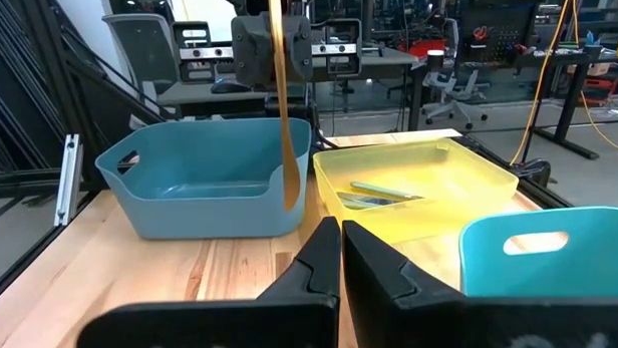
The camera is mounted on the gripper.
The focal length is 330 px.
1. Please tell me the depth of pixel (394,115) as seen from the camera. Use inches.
142.3 in
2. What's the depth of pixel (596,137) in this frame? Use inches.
114.1 in
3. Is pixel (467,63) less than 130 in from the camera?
yes
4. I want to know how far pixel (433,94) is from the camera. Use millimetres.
3474 mm
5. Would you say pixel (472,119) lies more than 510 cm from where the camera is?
no
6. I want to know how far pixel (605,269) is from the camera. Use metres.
0.281 m
